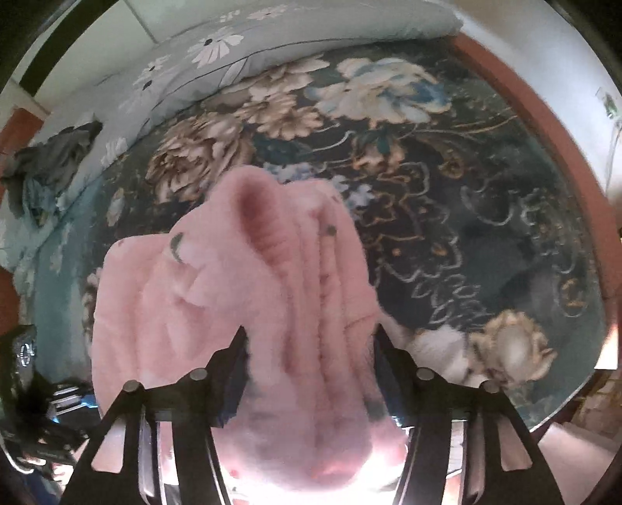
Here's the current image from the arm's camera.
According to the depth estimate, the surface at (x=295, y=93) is 28.9cm from the camera.
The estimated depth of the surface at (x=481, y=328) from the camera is 17.1cm.
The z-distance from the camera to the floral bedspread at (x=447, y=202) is 20.5cm.
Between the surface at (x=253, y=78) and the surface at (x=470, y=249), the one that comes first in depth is the surface at (x=470, y=249).
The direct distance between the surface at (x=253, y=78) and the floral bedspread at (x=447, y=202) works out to 39.0cm.
